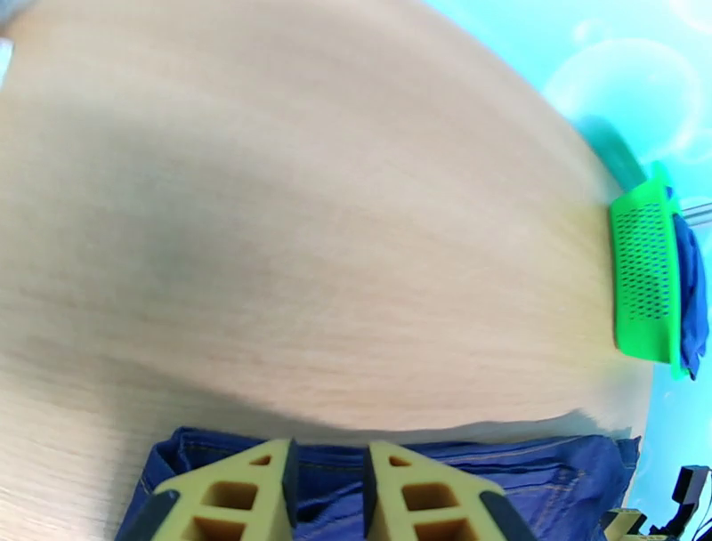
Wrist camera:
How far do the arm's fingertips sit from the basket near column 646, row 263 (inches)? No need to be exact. 16
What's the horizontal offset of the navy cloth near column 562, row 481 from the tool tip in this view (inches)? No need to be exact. right: 7
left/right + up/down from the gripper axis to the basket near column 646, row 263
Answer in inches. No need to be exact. right: 14, down: 2
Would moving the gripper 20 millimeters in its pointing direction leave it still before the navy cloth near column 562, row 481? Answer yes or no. yes
